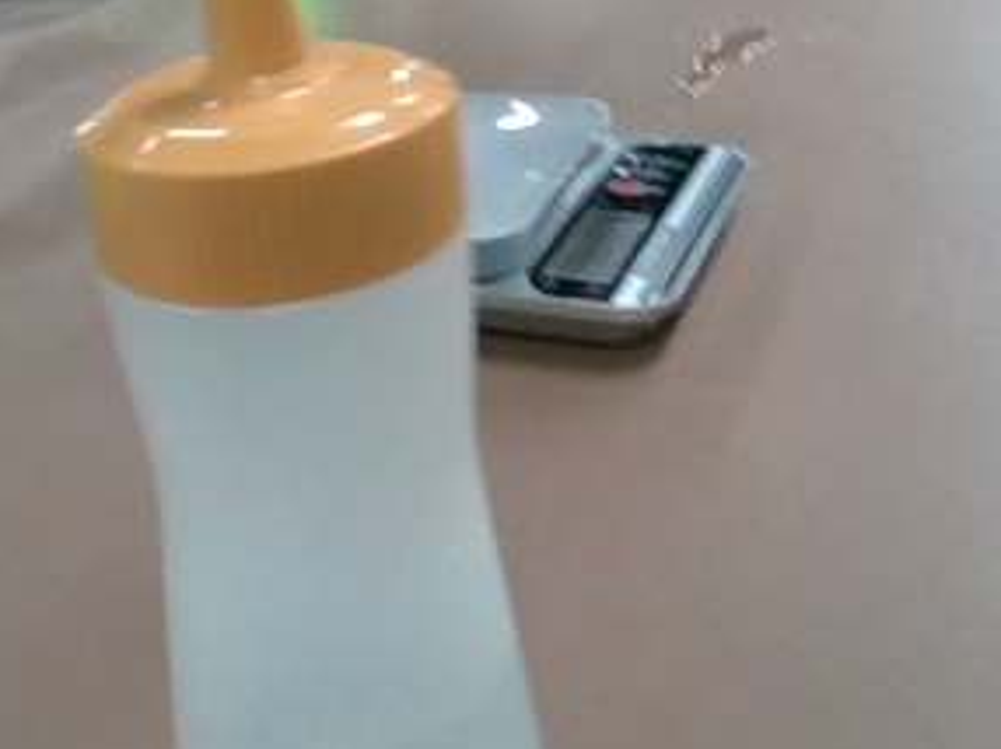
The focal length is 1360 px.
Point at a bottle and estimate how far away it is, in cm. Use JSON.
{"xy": [274, 183], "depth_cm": 16.4}
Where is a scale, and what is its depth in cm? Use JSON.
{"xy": [593, 225], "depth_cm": 47.2}
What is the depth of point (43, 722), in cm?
30.8
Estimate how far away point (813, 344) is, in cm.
42.5
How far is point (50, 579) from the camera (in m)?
0.36
